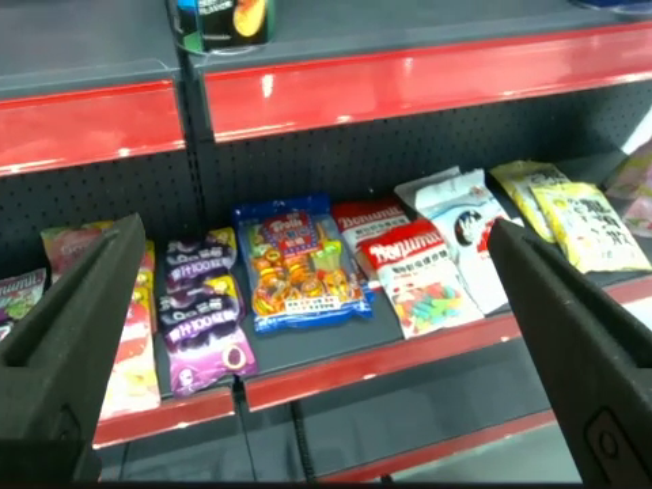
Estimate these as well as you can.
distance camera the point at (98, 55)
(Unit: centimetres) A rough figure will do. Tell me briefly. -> From where the picture was taken, the point at (98, 55) is about 27 cm away.
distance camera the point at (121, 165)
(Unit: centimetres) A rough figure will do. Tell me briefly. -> From where the picture was taken, the point at (121, 165) is about 63 cm away.
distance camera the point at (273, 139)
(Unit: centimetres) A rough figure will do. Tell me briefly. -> From where the picture was taken, the point at (273, 139) is about 69 cm away.
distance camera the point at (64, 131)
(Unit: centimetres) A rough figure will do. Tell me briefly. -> From where the picture was taken, the point at (64, 131) is about 25 cm away.
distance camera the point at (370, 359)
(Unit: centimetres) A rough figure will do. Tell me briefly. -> From where the picture was taken, the point at (370, 359) is about 62 cm away.
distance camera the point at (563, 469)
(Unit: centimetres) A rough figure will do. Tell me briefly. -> From where the picture was taken, the point at (563, 469) is about 106 cm away.
